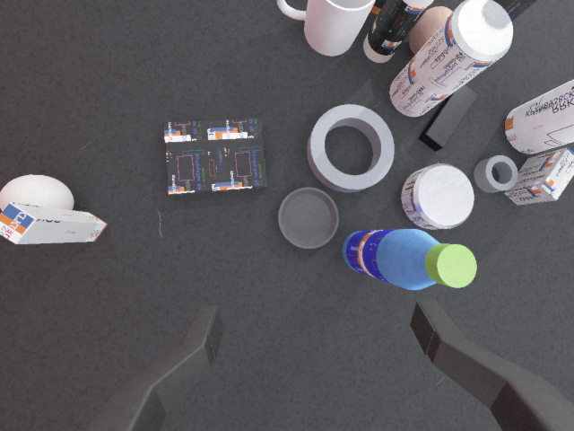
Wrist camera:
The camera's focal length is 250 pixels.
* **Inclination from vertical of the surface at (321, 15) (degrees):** 1
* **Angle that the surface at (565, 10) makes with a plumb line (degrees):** 90
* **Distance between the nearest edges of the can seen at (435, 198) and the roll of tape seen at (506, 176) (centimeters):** 4
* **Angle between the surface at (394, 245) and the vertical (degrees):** 23
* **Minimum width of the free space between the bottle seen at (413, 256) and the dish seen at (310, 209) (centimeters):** 2
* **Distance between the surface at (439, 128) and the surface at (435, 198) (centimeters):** 10
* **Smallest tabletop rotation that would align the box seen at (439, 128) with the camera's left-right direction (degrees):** 54
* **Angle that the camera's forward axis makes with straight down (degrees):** 8
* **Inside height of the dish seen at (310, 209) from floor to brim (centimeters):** 1
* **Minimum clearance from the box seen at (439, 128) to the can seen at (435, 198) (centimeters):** 3
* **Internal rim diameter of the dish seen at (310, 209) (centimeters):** 7
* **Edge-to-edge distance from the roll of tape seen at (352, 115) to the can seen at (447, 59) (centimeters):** 4
